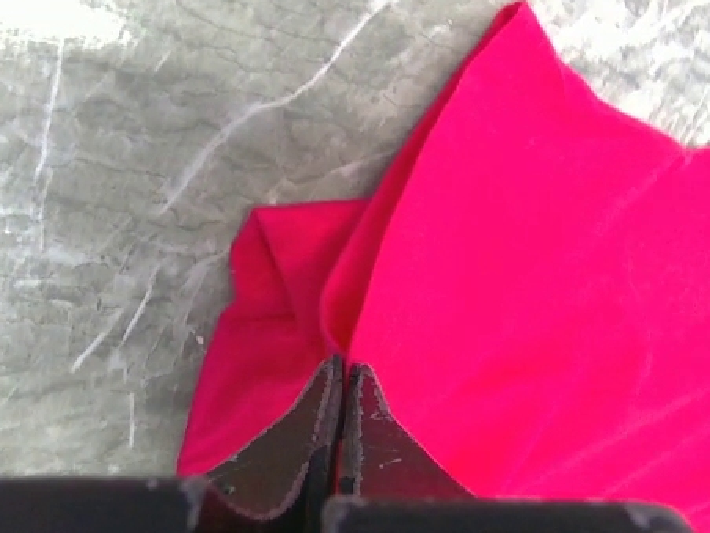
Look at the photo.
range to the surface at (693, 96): 27 centimeters
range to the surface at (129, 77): 18 centimeters
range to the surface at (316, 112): 20 centimeters
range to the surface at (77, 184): 18 centimeters
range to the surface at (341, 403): 12 centimeters
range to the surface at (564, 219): 24 centimeters
